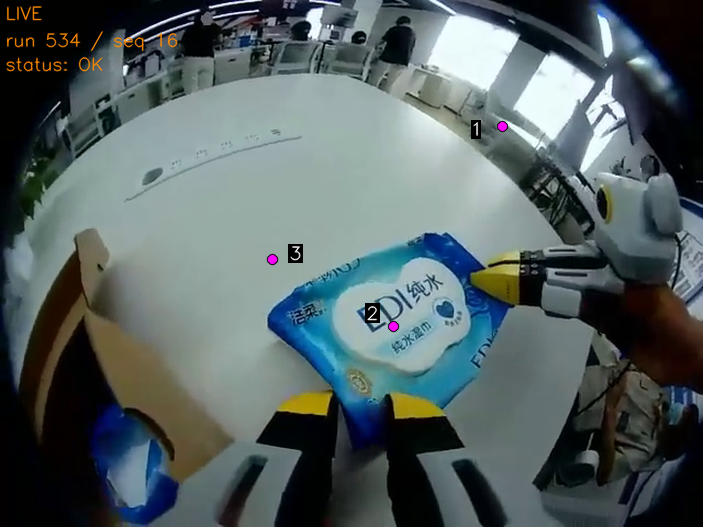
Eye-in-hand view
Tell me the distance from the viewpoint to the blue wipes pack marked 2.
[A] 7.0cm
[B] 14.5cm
B

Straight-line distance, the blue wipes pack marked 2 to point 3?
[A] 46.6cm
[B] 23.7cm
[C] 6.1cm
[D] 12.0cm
D

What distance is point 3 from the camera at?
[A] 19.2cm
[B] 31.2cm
A

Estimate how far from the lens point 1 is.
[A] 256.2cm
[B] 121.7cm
B

